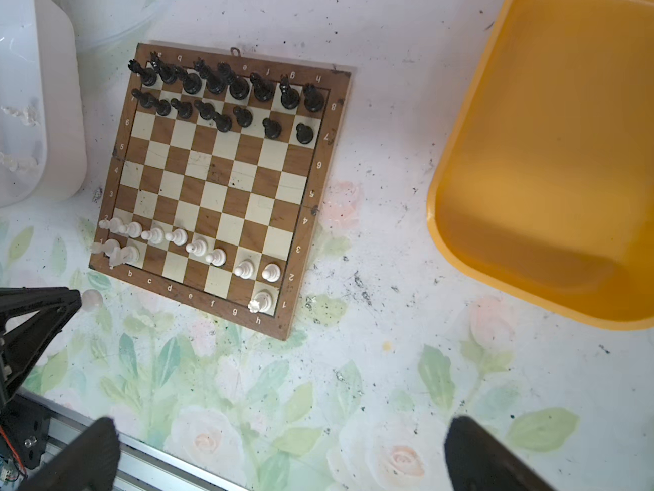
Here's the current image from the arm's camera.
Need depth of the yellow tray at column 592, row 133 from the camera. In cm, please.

29.5 cm.

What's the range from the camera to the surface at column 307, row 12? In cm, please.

33.2 cm.

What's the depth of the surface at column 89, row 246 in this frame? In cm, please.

36.6 cm.

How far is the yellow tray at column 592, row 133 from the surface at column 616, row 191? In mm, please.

46 mm.

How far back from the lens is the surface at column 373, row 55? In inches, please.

12.7 in.

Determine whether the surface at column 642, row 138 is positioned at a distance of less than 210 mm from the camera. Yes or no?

No.

